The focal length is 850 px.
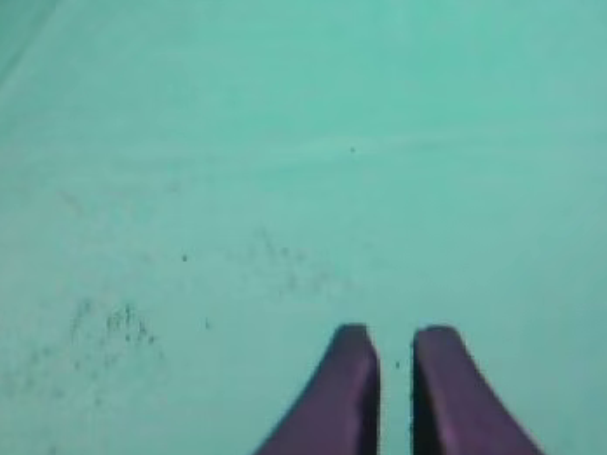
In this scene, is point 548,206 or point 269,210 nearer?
point 548,206

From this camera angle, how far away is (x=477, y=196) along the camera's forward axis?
1.168 feet

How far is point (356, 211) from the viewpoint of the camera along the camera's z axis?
36.8 cm

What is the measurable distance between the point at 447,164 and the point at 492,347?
105mm

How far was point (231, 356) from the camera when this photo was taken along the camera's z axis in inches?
12.83

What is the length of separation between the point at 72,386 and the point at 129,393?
0.95 inches

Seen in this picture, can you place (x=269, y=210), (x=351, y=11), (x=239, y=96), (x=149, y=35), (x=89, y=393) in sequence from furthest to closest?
1. (x=149, y=35)
2. (x=351, y=11)
3. (x=239, y=96)
4. (x=269, y=210)
5. (x=89, y=393)

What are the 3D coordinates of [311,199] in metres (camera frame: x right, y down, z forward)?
(0.003, -0.012, 0.382)

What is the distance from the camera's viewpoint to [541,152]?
0.366 meters

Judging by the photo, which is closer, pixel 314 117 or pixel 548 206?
pixel 548 206

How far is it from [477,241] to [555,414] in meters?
0.084

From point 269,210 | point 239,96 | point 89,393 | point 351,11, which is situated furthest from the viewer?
point 351,11

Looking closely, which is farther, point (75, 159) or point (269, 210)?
point (75, 159)

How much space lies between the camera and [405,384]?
29.5cm

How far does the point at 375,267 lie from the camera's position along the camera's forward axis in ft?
1.116

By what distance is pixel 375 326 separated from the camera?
317 millimetres

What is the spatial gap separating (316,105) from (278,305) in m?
0.137

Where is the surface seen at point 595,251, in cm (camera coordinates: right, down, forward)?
(11.0, 1.0, 31.6)

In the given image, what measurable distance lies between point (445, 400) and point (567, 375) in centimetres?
20.2

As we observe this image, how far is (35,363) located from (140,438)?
0.065 meters

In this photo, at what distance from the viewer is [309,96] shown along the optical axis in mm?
445

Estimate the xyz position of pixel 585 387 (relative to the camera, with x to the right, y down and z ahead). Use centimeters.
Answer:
(9.1, 5.2, 27.6)

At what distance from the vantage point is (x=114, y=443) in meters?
0.310
